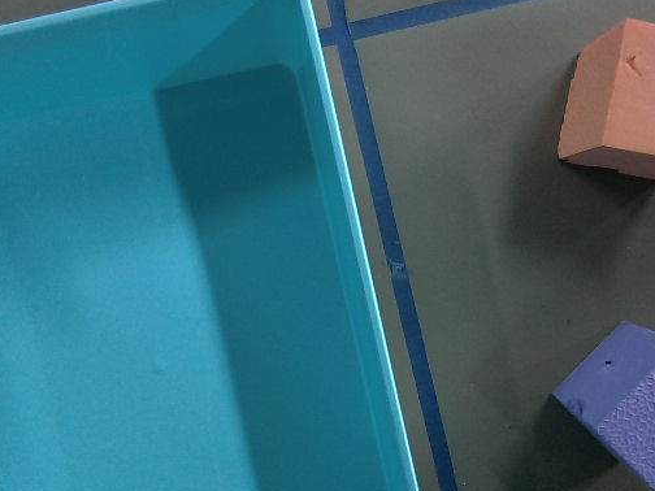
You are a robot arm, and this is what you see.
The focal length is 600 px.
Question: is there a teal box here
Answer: Yes.

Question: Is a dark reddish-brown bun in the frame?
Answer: No.

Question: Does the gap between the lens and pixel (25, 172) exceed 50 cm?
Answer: No.

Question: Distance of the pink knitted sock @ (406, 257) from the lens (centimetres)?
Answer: I don't see any pink knitted sock in this image.

